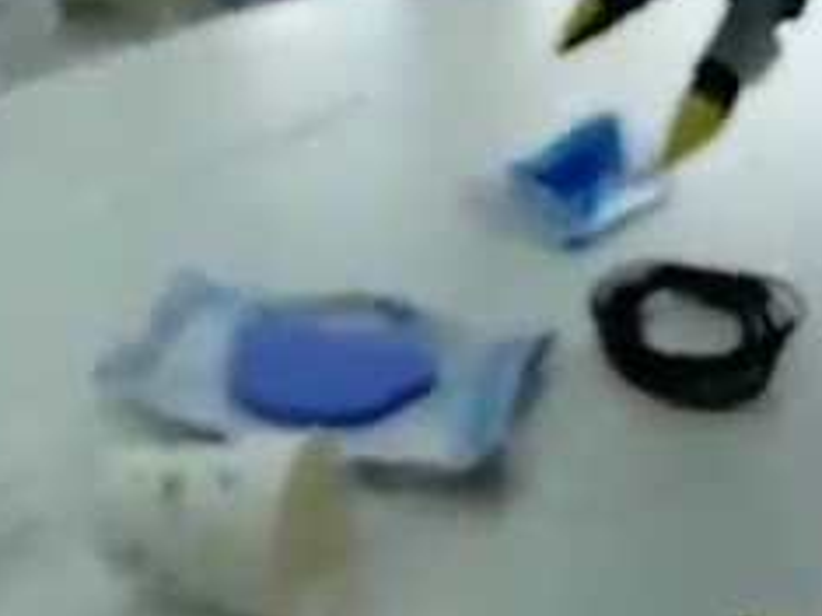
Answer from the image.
<question>how long the white paper cup is?</question>
<answer>10 centimeters</answer>
<question>How far is the white paper cup from me, looking through this camera?</question>
<answer>23 centimeters</answer>
